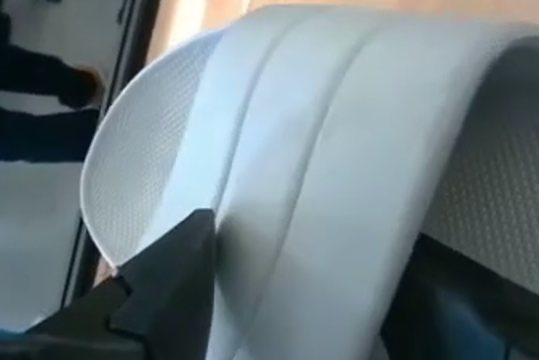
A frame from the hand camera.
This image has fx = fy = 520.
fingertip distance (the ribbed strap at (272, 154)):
2.2 centimeters
